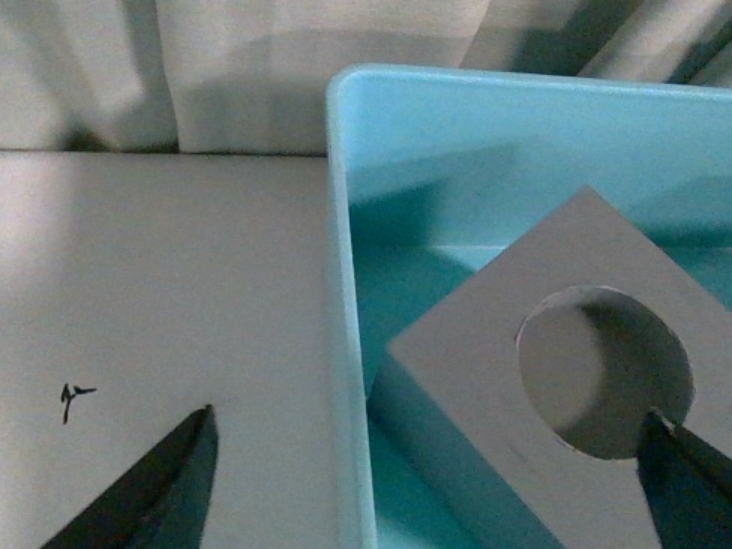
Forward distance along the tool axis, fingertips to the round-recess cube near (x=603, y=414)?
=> 5.3 centimetres ahead.
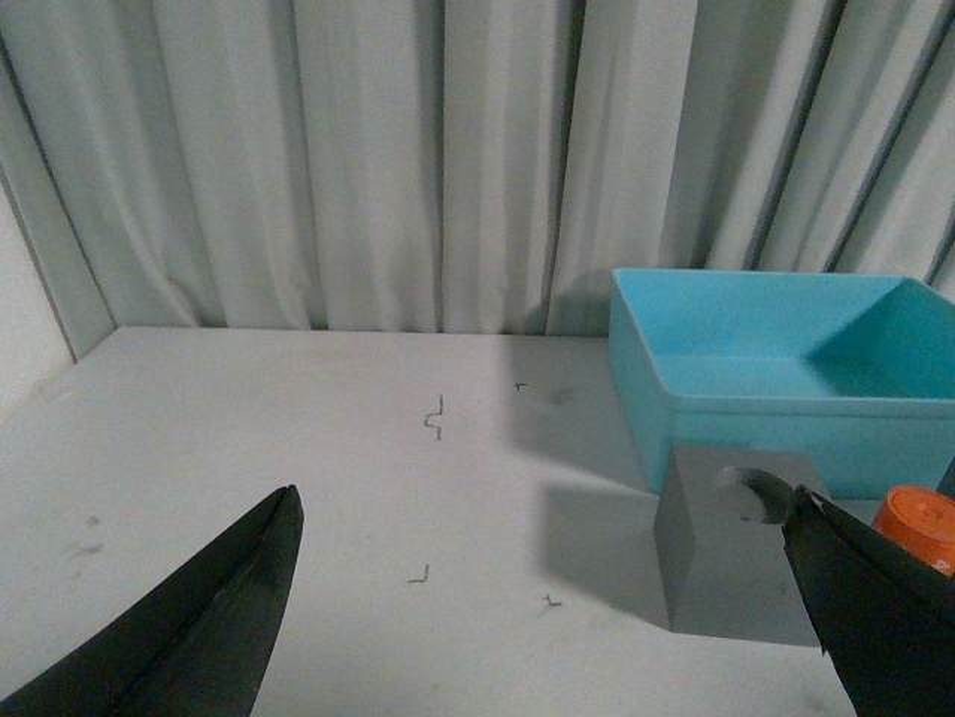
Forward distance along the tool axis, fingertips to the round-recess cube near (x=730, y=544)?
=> 15.8 centimetres ahead.
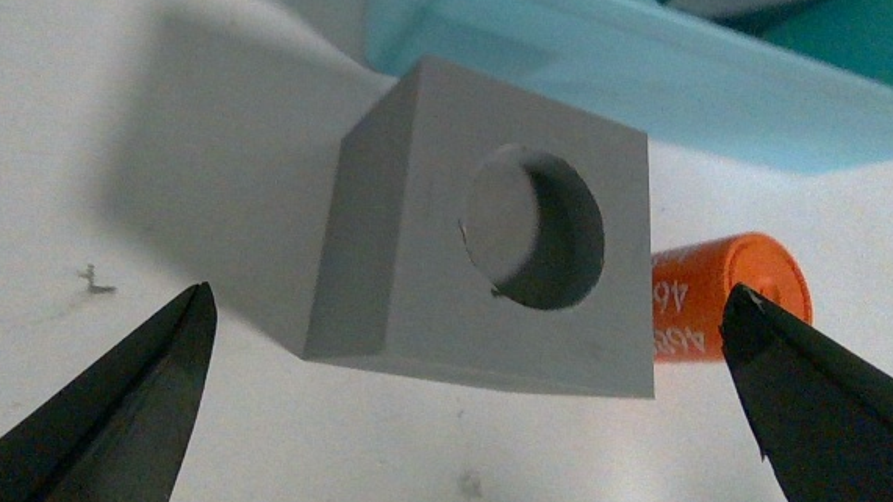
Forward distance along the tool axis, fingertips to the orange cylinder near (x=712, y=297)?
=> 8.9 centimetres ahead.
